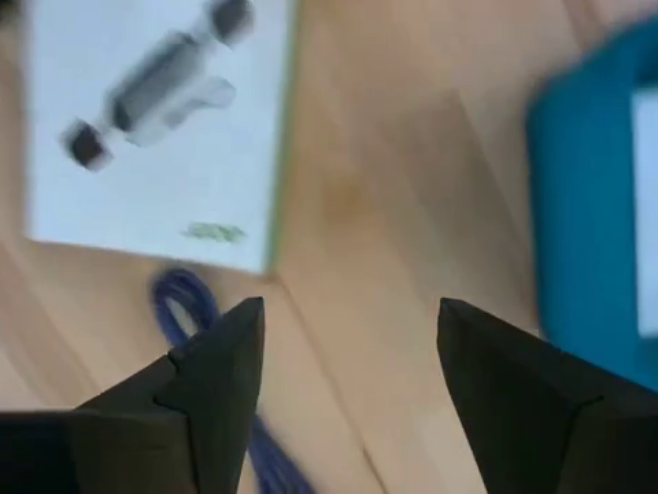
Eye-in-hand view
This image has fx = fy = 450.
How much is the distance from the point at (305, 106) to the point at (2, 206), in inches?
It's about 4.7 inches.
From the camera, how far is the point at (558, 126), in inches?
It's about 6.2 inches away.
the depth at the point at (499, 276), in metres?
0.172 metres or so.
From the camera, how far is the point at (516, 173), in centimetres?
16.4 centimetres, roughly.
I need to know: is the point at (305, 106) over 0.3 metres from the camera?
No
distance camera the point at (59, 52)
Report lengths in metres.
About 0.151 metres.
